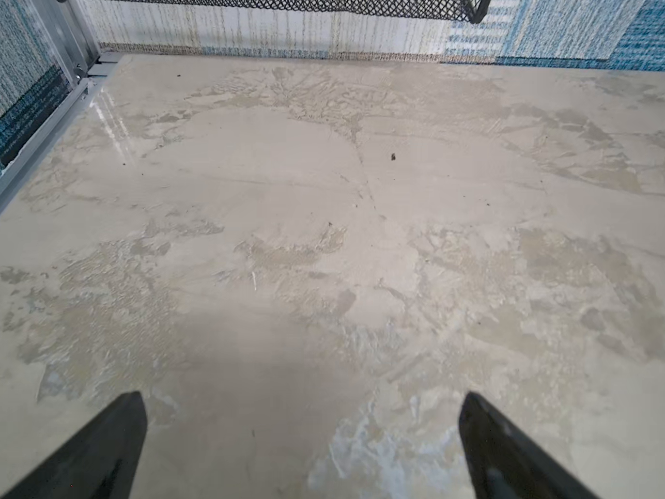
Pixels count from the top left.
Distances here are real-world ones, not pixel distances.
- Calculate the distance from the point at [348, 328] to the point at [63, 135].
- Roughly 284 millimeters in a straight line.
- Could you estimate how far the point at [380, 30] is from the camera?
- 369 millimeters or so.
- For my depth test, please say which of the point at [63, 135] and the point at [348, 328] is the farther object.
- The point at [63, 135] is farther.
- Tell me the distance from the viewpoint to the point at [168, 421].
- It's about 153 millimeters away.
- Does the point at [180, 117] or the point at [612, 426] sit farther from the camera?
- The point at [180, 117].
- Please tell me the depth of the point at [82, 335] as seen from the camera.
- The point at [82, 335] sits about 169 millimeters away.
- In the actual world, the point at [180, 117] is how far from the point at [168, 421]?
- roughly 235 millimeters
